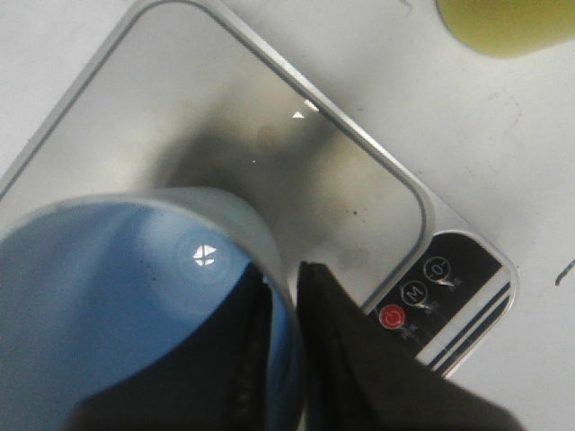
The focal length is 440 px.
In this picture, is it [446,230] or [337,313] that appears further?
[446,230]

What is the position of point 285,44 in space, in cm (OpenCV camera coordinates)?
(-0.1, -6.4, 18.8)

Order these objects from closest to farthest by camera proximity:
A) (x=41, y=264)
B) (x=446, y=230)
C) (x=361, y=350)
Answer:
(x=361, y=350)
(x=41, y=264)
(x=446, y=230)

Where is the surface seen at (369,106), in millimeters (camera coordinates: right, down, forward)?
(36, -40, 197)

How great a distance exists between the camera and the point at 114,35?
16.7 centimetres

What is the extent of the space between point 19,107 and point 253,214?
10.6 centimetres

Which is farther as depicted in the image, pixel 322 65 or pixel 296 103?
pixel 322 65

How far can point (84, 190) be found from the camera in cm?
17.3

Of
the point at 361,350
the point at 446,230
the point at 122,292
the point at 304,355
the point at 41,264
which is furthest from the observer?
the point at 446,230

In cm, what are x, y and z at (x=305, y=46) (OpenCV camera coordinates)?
(0.8, -6.4, 18.8)

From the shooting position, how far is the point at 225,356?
74mm

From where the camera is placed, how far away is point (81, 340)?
0.457ft

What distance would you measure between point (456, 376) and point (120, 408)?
0.193 meters

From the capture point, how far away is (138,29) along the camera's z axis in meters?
0.164

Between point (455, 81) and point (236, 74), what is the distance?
0.099 metres

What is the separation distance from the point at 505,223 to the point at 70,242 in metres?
0.181

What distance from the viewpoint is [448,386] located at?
67 mm

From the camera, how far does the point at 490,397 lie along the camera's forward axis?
0.214 metres

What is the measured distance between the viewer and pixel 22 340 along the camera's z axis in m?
0.119

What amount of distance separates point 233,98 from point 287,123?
0.023 meters

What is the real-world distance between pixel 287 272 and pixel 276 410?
2.96 inches

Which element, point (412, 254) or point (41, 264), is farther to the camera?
point (412, 254)

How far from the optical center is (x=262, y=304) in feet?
0.324
